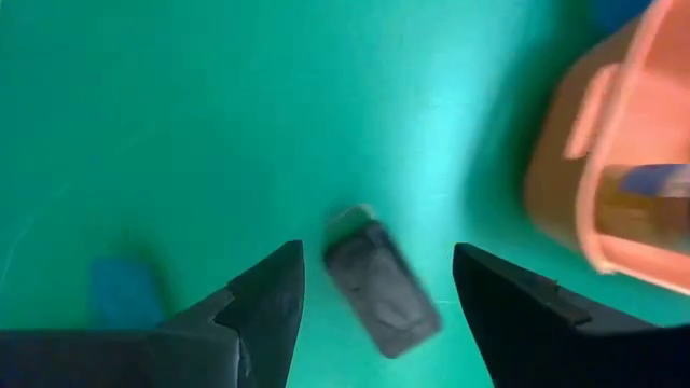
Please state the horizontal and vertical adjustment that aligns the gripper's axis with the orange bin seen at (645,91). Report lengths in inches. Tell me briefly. You'd move 7.2 inches right and 1.6 inches up.
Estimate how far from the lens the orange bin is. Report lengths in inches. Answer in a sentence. Looking through the camera, the orange bin is about 8.9 inches away.
